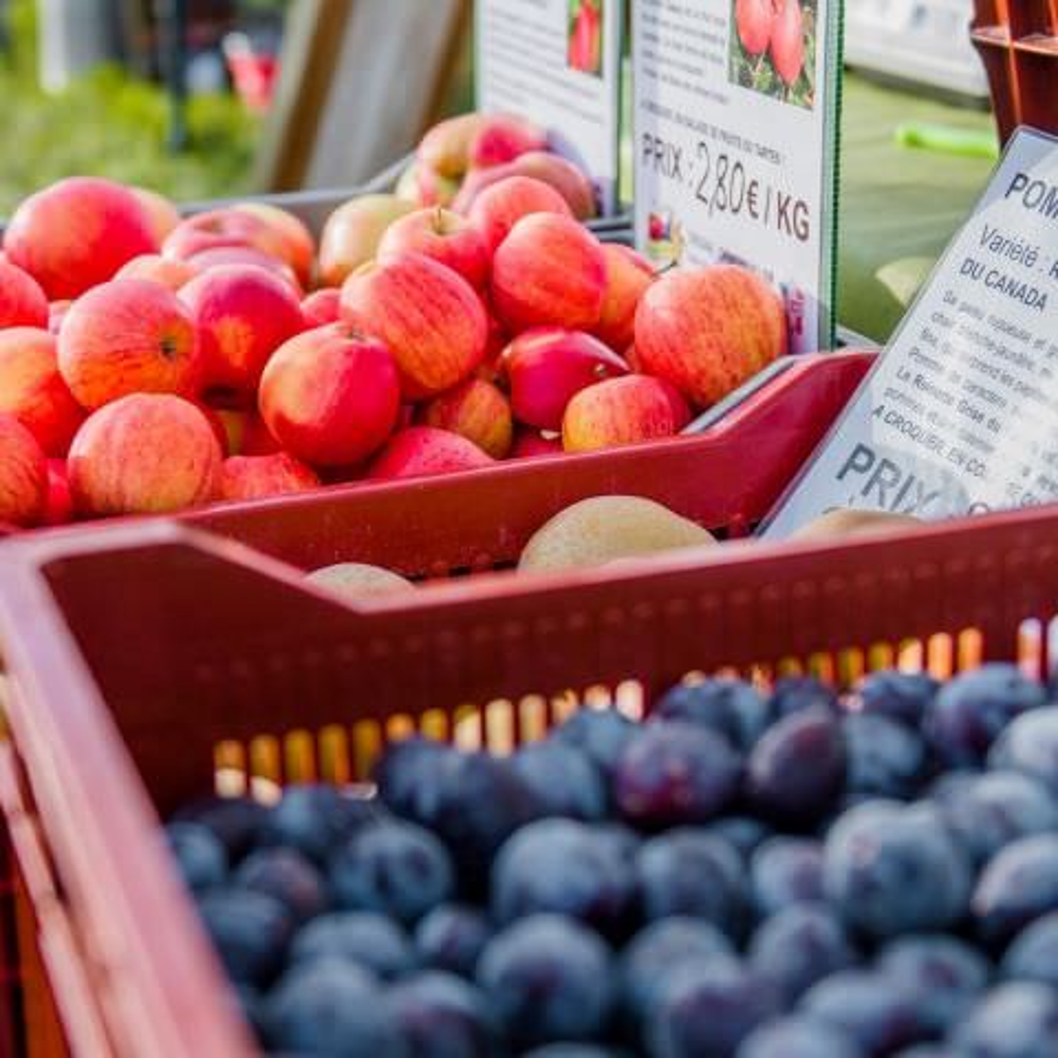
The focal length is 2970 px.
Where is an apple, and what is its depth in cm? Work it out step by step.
Pixel: (708, 329)
Opposite edges: (635, 347), (785, 314)
Size in the image = √((785 - 635)² + (347 - 314)²) = 154 px
Actual size ≈ 7.1 cm
Distance = focal length · actual size / size in the image = 2970 · 7.1 / 154 = 136.9 cm
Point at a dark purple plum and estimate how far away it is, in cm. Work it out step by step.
Pixel: (895, 869)
Opposite edges: (827, 840), (966, 902)
Size in the image = √((966 - 827)² + (902 - 840)²) = 152 px
Actual size ≈ 3.9 cm
Distance = focal length · actual size / size in the image = 2970 · 3.9 / 152 = 76.2 cm
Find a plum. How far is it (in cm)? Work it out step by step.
Pixel: (547, 981)
Opposite edges: (490, 944), (609, 1019)
Size in the image = √((609 - 490)² + (1019 - 944)²) = 141 px
Actual size ≈ 3.5 cm
Distance = focal length · actual size / size in the image = 2970 · 3.5 / 141 = 73.7 cm
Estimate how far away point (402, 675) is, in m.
0.895
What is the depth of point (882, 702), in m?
0.869
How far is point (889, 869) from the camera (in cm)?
76.0
